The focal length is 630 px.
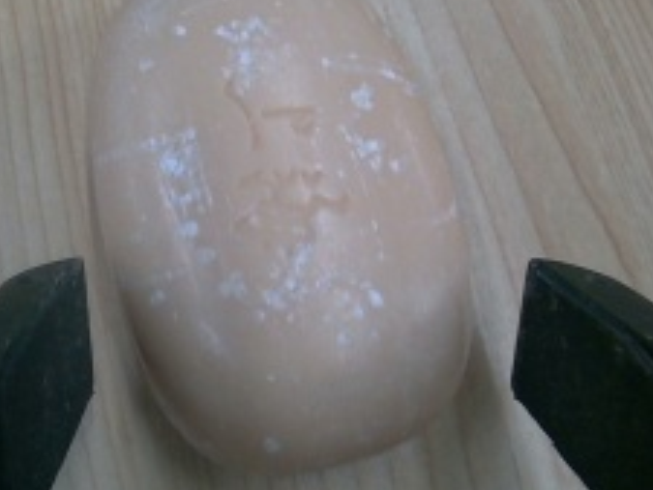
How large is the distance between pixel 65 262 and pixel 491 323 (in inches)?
3.03

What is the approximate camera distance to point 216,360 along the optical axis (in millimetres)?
90

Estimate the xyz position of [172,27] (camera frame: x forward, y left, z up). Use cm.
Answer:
(8.7, 2.2, 3.0)

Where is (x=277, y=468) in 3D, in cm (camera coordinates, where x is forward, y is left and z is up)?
(9.4, 0.8, -3.4)

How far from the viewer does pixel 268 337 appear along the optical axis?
90 mm

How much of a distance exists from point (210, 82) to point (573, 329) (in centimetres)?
5.9

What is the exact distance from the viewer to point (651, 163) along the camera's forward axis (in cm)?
13.5

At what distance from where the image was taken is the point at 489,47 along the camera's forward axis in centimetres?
13.8

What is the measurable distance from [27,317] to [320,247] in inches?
1.64

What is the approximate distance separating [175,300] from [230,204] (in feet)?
0.05

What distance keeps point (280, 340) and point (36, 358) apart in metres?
0.03

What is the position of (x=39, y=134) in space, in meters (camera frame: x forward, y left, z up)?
(0.120, 0.057, 0.022)

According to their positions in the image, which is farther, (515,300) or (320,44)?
(515,300)

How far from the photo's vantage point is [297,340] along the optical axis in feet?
0.30

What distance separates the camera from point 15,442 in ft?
0.21

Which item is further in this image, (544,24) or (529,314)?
(544,24)

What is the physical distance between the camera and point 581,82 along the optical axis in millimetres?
138

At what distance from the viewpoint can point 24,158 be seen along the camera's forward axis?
0.12 m

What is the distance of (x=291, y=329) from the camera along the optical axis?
90 mm

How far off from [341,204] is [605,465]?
0.157 ft

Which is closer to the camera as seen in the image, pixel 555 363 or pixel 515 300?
pixel 555 363
